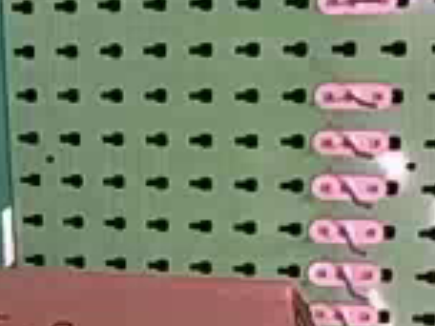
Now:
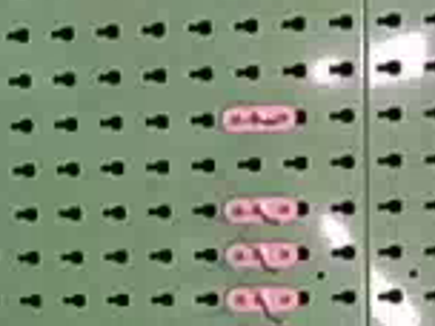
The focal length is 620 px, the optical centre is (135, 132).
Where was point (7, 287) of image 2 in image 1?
[90, 167]
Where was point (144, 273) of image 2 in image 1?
[228, 157]
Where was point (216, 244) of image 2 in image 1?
[303, 130]
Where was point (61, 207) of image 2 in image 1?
[147, 90]
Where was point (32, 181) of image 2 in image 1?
[117, 64]
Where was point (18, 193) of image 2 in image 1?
[104, 73]
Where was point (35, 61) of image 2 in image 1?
out of view
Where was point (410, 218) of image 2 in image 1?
out of view
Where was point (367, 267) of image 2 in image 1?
out of view
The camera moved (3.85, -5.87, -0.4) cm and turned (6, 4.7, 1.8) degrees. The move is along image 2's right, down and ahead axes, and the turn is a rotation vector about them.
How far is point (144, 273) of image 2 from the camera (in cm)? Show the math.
Same point in image 1: (228, 157)
Lens distortion: small
Without the rotation = (228, 157) rotated by (-6, -4.7, -1.8) degrees = (179, 220)
Shift in y = 220 - 273 = -53 px
Pixels from centre = 220 - 132 = 88 px
Depth = (focal length * move down - pixels from centre * move ahead) / shift = (620 * (-5.87) - 88 * (-0.4)) / (-53) = (-3639.4 - (-35.2)) / (-53) = -3604.2 / (-53) = 68.0 cm
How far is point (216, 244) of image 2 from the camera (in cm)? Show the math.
Same point in image 1: (303, 130)
Lens distortion: small
Without the rotation = (303, 130) rotated by (-6, -4.7, -1.8) degrees = (251, 190)
Shift in y = 190 - 244 = -54 px
Pixels from centre = 190 - 132 = 58 px
Depth = (focal length * move down - pixels from centre * move ahead) / shift = (620 * (-5.87) - 58 * (-0.4)) / (-54) = (-3639.4 - (-23.2)) / (-54) = -3616.2 / (-54) = 67.0 cm
